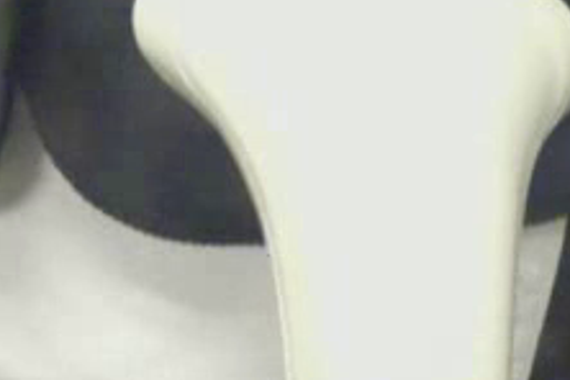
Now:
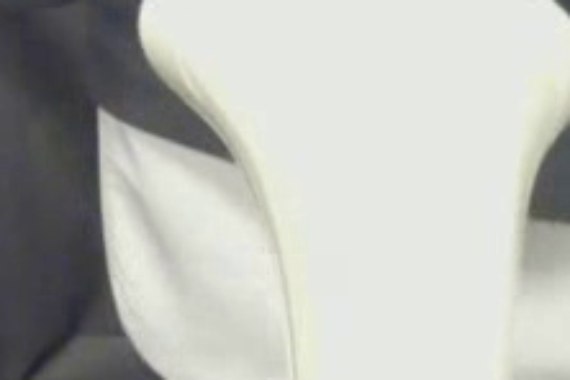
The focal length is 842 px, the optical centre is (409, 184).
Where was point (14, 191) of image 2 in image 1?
out of view
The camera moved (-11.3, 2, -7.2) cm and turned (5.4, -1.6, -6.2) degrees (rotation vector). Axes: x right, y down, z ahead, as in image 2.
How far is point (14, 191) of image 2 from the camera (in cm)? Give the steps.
Same point in image 1: out of view, so can't triangulate
Depth ≈ 112.3 cm
